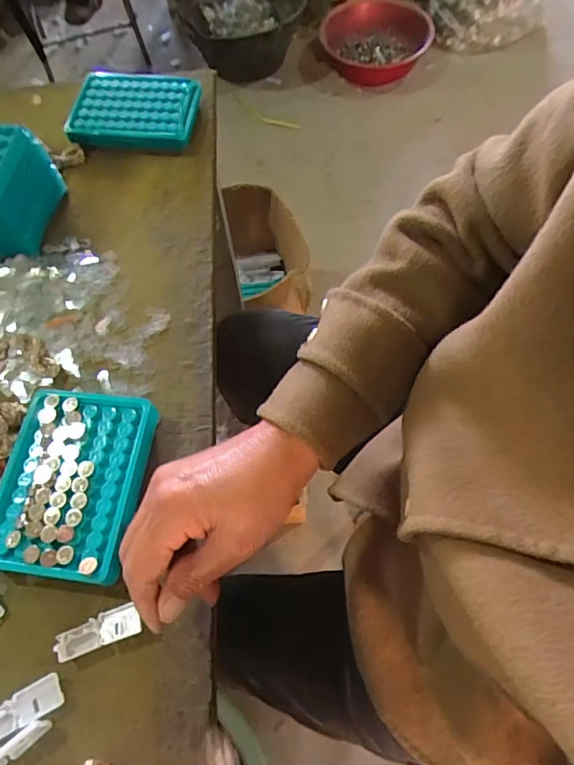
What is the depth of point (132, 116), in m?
0.520
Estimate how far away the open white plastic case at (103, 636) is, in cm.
32.0
